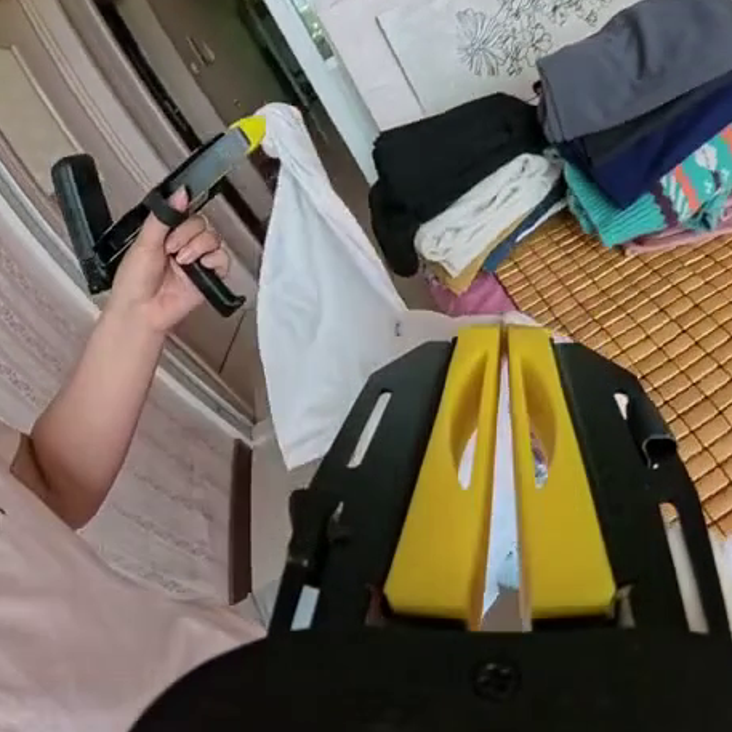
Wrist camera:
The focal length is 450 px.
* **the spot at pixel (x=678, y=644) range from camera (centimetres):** 4.1
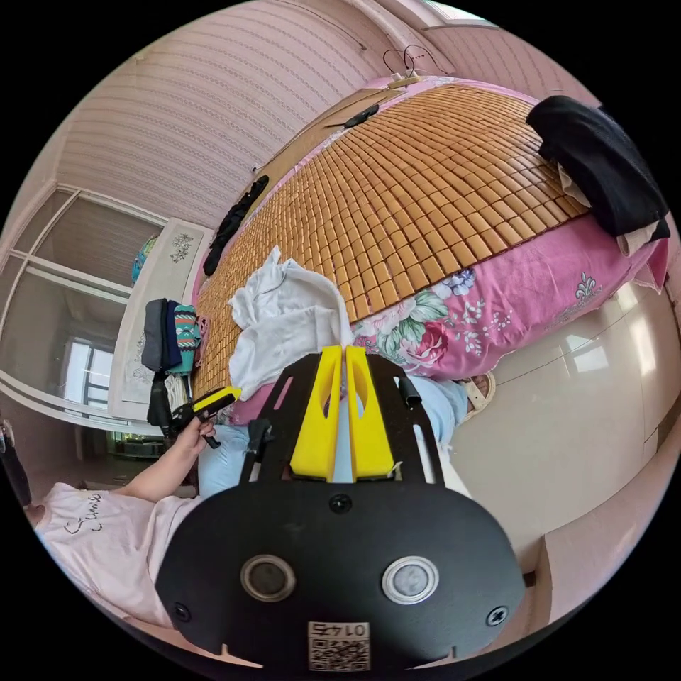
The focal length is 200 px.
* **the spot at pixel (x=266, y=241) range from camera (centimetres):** 60.2
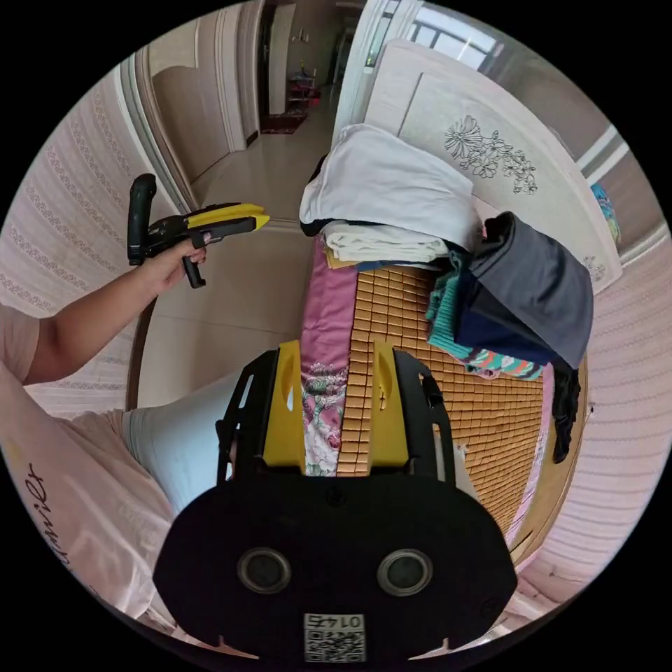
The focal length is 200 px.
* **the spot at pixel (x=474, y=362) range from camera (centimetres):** 37.9
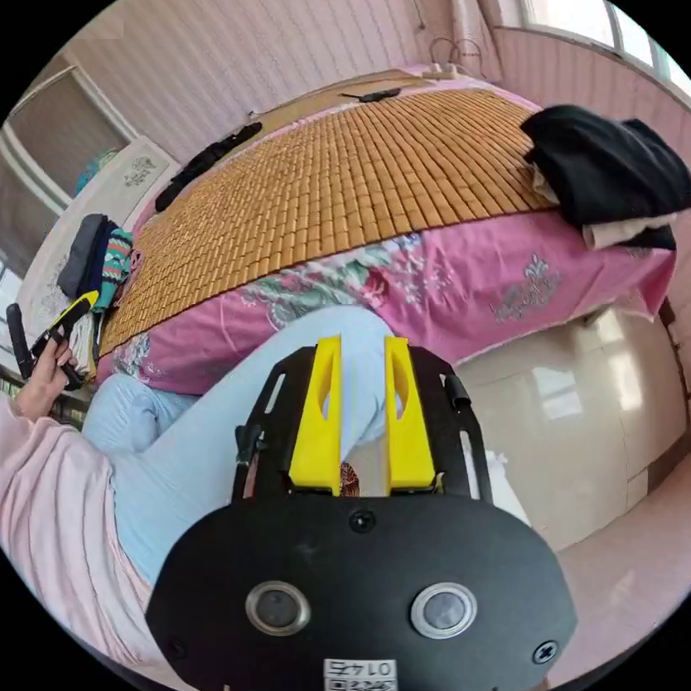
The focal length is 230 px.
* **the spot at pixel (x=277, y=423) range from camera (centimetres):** 7.5
